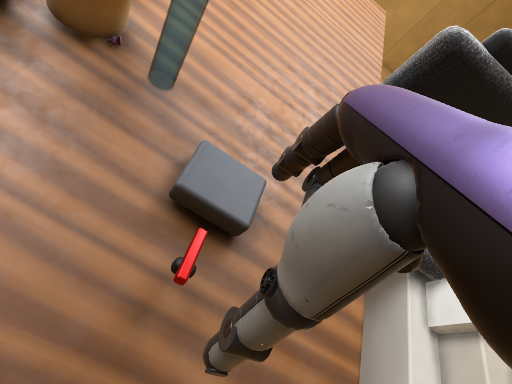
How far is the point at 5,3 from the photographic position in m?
0.429

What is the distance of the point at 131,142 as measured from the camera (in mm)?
432

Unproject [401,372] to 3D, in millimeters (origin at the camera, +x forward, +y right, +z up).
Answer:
(992, 480, -596)

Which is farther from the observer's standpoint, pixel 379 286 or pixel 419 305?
pixel 379 286

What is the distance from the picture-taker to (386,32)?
2905 millimetres

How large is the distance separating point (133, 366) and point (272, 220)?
277 mm

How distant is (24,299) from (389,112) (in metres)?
0.361

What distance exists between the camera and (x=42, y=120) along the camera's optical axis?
0.383m

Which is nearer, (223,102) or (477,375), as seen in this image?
(223,102)

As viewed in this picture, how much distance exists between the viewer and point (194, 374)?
34.3 cm

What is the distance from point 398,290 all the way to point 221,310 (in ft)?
3.351

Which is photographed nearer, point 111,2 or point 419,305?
point 111,2

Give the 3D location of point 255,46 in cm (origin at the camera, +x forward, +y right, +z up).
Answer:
(70.5, -0.1, 34.1)

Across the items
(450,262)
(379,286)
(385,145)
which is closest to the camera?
(450,262)

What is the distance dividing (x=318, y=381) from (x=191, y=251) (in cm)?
26.2

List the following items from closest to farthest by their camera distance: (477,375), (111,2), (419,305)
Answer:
(111,2) → (477,375) → (419,305)

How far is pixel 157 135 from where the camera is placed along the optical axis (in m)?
0.460

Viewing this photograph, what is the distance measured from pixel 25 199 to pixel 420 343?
3.973 ft

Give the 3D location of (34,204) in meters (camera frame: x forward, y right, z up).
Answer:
(0.337, -0.249, -0.014)

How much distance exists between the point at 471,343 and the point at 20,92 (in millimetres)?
1350

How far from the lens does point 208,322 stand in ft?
1.234

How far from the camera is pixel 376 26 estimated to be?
1214 mm

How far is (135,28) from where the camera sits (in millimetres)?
535
